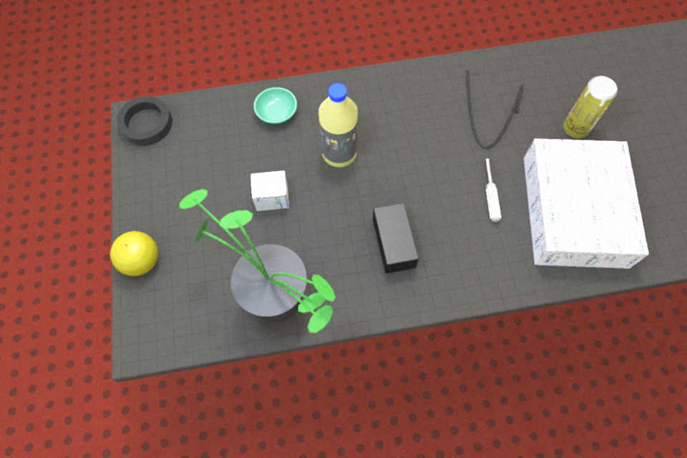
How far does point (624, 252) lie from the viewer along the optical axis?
0.930 meters

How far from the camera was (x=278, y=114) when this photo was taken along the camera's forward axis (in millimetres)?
1131

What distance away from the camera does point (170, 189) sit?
1.067 meters

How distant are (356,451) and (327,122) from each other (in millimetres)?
990

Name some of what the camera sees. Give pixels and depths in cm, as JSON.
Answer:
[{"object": "box", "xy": [270, 190], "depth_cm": 100.0}]

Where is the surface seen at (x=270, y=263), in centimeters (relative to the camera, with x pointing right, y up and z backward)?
(-11.8, -5.6, -88.7)

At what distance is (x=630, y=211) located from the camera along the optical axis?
961mm

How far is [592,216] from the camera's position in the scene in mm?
958

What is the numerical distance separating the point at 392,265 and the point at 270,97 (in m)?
0.453

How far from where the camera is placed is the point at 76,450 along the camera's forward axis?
1535mm

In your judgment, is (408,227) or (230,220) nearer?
(230,220)

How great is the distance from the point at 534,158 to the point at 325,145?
1.286ft

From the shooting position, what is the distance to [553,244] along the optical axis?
0.937m

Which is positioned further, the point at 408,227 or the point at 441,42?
the point at 441,42

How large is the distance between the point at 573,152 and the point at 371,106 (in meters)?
0.407

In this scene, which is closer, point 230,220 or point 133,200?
point 230,220

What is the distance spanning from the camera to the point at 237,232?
1029mm

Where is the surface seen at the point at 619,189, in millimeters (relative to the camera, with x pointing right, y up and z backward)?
(494, 71, -979)
